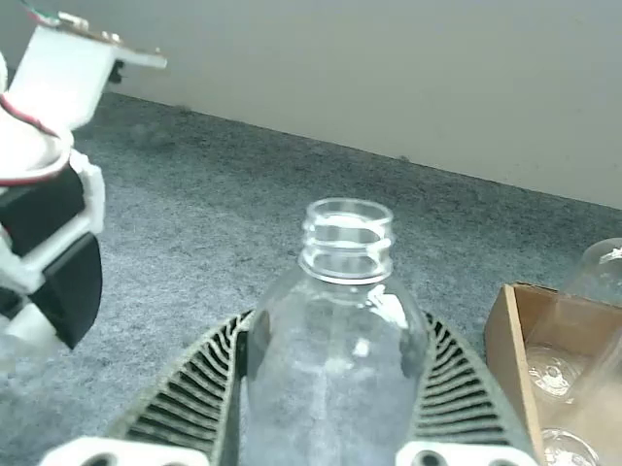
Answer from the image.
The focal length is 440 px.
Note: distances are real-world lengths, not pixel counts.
the spot at pixel <604, 151> ↔ the spot at pixel <470, 206> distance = 0.136 m
the spot at pixel <481, 389> vs the spot at pixel <470, 206> nearer camera = The spot at pixel <481, 389>
the spot at pixel <411, 46> range from camera = 0.400 m
front-most of the spot at pixel <57, 50>, the spot at pixel <604, 151> = The spot at pixel <57, 50>
the spot at pixel <427, 206> observed depth = 0.397 m
the spot at pixel <434, 65> depth (from camera) = 0.405 m
